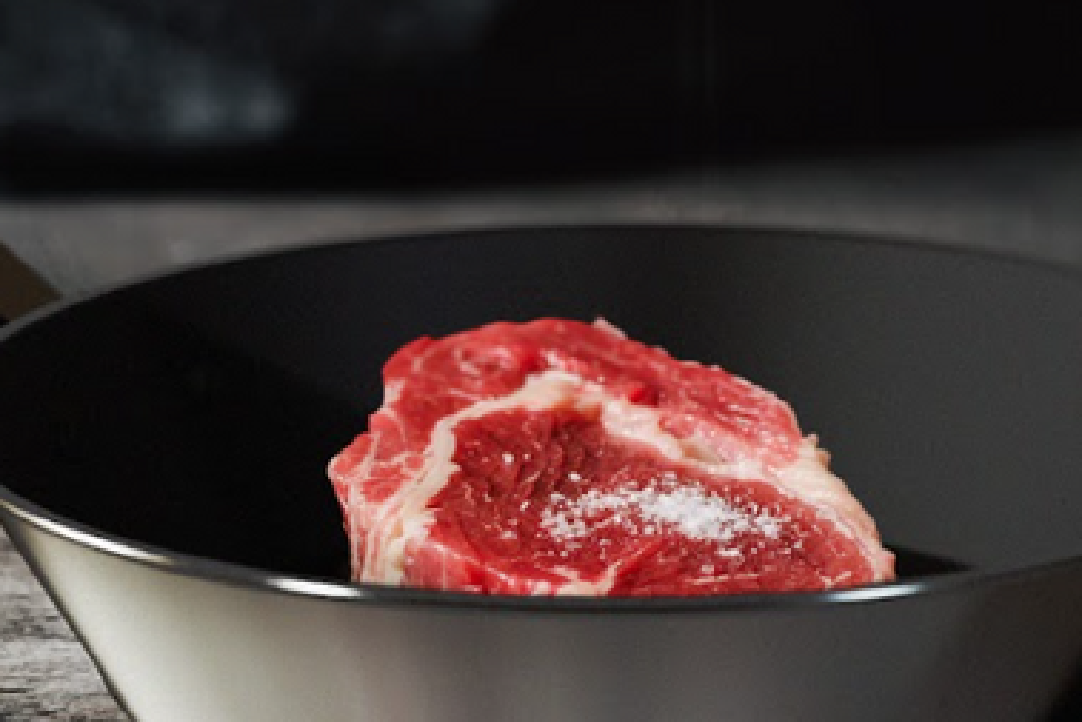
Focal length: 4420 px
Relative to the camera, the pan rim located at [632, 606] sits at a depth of 788 millimeters.
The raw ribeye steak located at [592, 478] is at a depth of 917 millimeters.
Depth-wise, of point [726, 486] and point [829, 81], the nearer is point [726, 486].
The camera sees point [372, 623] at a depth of 796 millimeters.
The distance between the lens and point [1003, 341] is 971 millimeters.
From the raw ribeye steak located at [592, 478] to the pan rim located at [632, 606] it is 130 millimeters.
